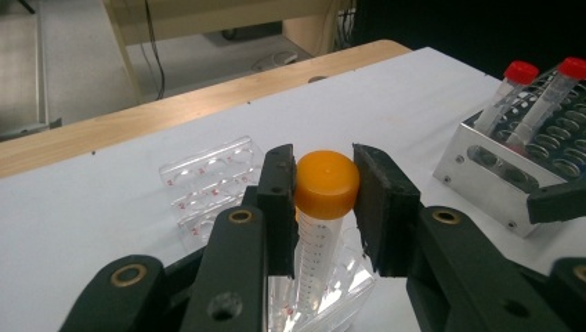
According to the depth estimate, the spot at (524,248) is 0.274 meters from the camera.
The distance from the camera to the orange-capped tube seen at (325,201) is 0.093 meters.
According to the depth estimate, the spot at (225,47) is 2.136 meters from the camera.
